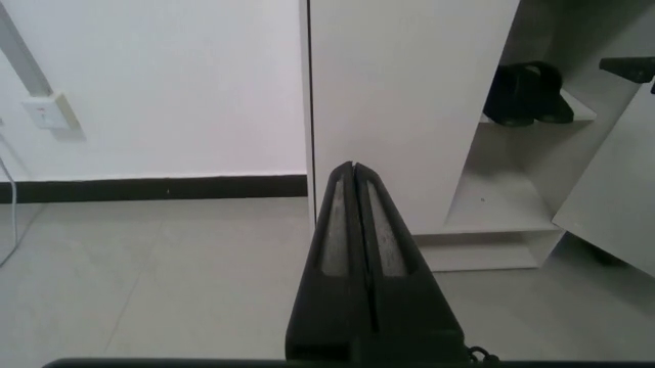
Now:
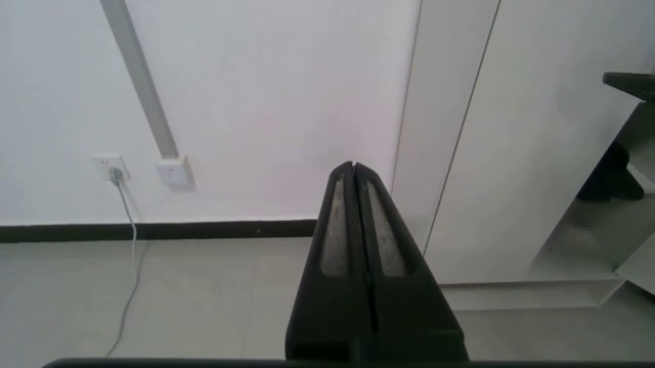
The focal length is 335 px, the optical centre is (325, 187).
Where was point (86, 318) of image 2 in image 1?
out of view
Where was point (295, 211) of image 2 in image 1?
[202, 165]
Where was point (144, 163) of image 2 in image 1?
[14, 103]
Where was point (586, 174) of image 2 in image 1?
[488, 71]
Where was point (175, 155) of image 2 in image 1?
[47, 92]
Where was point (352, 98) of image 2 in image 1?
[239, 18]
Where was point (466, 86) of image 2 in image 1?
out of view
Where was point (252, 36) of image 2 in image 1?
out of view
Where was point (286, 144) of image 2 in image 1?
[174, 79]
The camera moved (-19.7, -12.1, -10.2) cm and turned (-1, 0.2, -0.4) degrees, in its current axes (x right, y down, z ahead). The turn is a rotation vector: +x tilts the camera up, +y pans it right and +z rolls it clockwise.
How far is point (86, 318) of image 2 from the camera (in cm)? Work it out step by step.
Match in image 1: out of view, so can't triangulate
Estimated depth ~ 72.9 cm
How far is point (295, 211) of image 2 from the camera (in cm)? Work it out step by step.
Match in image 1: (202, 165)
Lens distortion: small
Without the rotation = (202, 165) rotated by (1, -0.2, 0.4) degrees = (201, 158)
Shift in x = 201 - 295 = -94 px
Pixels from centre = 201 - 325 = -124 px
Depth = (focal length * move right - pixels from centre * move ahead) / shift = (335 * (-19.7) - (-124) * (-10.2)) / (-94) = (-6599.5 - 1264.8) / (-94) = -7864.3 / (-94) = 83.7 cm
